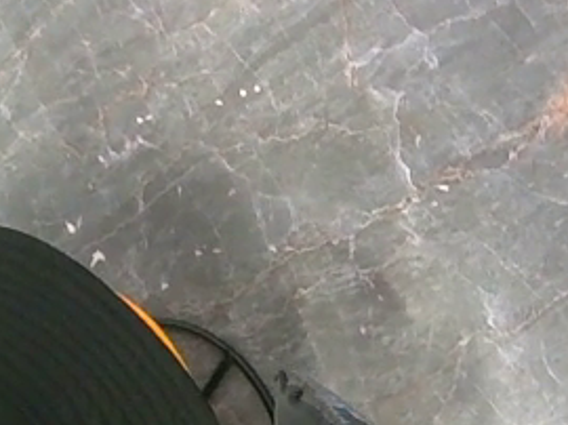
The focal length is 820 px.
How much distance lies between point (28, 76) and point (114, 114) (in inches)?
2.67

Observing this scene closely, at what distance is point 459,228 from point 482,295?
0.090 feet

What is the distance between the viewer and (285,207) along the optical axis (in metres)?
0.38

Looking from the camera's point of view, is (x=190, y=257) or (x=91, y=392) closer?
(x=91, y=392)

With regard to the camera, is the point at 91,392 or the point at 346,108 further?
the point at 346,108

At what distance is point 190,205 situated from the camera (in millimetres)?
400

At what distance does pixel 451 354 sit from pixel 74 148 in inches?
8.75

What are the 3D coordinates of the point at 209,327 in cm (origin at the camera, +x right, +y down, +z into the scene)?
(-3.6, 5.5, 39.4)

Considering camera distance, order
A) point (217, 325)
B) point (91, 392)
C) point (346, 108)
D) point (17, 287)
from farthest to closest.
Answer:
1. point (217, 325)
2. point (346, 108)
3. point (17, 287)
4. point (91, 392)

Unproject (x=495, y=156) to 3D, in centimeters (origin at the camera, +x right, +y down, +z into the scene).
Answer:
(7.8, -2.0, 33.3)

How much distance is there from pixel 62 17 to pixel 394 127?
199 mm

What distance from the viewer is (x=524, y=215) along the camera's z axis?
12.90 inches

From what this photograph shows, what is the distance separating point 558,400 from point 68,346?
0.596 feet

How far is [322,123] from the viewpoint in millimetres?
367

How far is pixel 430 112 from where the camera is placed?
34.5cm

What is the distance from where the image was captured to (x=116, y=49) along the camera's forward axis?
0.42 meters

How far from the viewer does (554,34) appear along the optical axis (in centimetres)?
32.4

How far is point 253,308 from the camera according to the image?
383 mm

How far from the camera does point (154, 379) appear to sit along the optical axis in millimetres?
278

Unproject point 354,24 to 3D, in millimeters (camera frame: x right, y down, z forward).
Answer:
(27, -77, 362)

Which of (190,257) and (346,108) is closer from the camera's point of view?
(346,108)

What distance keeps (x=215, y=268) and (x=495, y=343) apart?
5.14 inches

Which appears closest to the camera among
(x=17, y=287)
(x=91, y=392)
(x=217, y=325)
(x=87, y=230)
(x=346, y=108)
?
(x=91, y=392)
